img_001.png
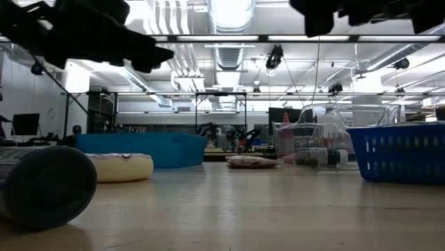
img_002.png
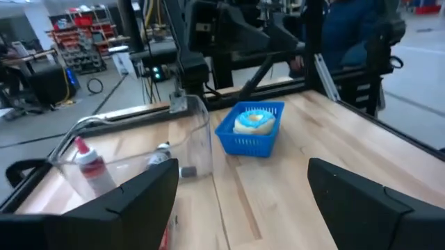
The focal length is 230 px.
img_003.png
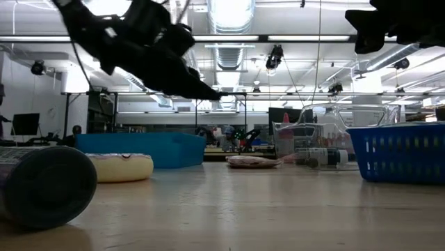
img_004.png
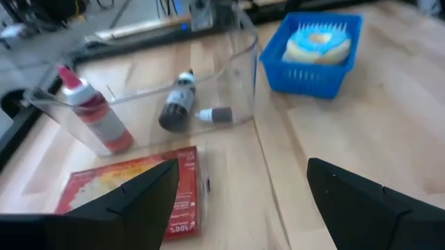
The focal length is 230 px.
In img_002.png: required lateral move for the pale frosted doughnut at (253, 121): right
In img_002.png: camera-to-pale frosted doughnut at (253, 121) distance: 44 cm
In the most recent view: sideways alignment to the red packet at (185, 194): left by 5 cm
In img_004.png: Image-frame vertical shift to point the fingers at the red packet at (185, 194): down
